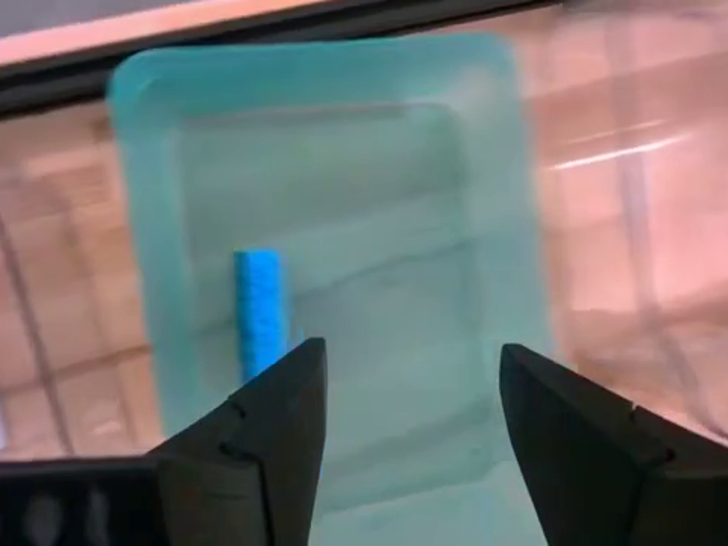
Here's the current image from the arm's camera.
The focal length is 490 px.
camera depth of the point at 658,62	32 cm
d(the point at 46,423, the blue sponge at 260,310)	17 cm
estimated 3D distance, the point at 648,345 to the point at 564,384	28 cm
estimated 3D distance, the point at 455,285 to the point at 658,62	21 cm
distance camera to the blue sponge at 260,310	18 cm
further back: the point at 466,520 or the point at 564,384	the point at 466,520
camera range to the point at 455,285	30 cm
measured distance the point at 317,357 to the point at 466,520	26 cm
